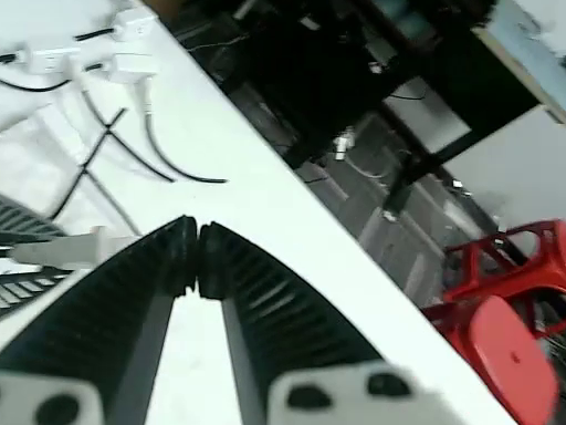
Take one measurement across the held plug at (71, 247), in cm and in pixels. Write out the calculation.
True span ≈ 1.4 cm
Edge pixels: (69, 235), (77, 270)
Span in the image = √((77 − 69)² + (270 − 235)²) = 36 px
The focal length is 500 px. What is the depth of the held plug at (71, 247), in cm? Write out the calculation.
Distance = focal length × true span / span in the image = 500 × 1.4 / 36 = 19.4 cm
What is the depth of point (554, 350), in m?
2.125
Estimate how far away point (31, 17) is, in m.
0.509
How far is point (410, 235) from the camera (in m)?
2.045
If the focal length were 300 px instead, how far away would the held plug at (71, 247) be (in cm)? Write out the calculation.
Distance = focal length × true span / span in the image = 300 × 1.4 / 36 = 11.7 cm
